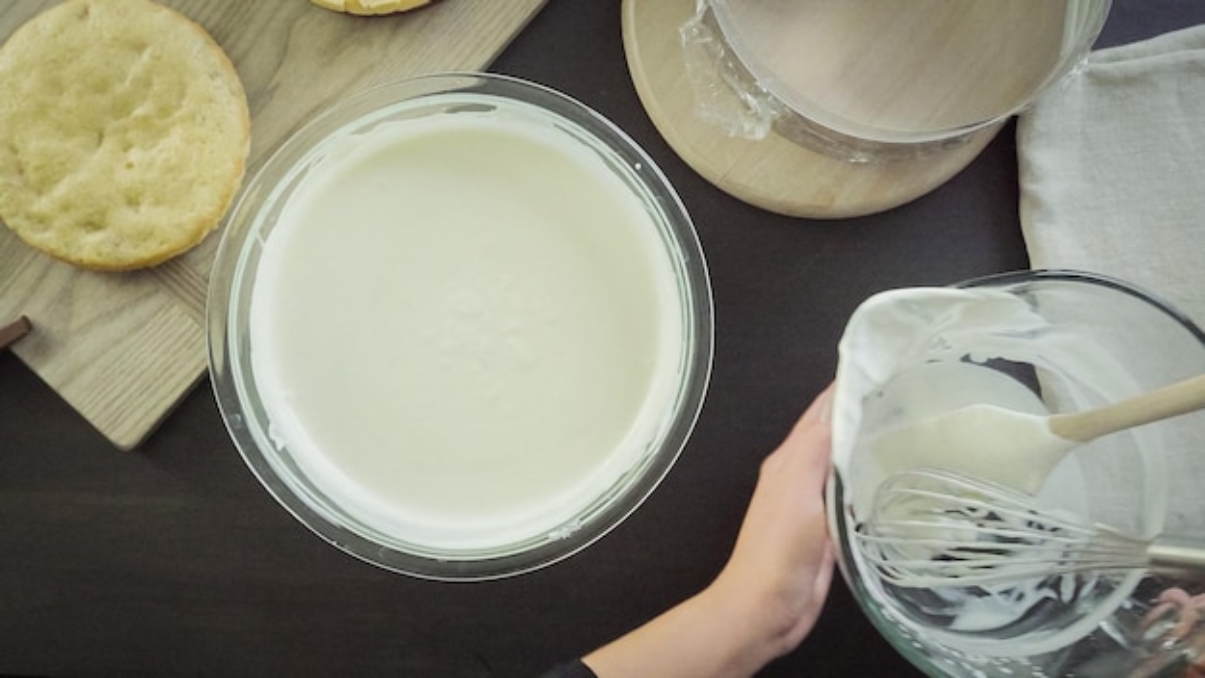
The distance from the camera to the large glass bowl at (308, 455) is eighty-three centimetres.
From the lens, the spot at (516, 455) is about eighty-two centimetres away.
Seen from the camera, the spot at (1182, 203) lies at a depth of eighty-three centimetres.
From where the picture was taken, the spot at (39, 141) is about eighty-two centimetres away.
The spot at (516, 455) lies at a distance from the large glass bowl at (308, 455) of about eleven centimetres.
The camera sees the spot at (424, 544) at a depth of eighty-two centimetres.
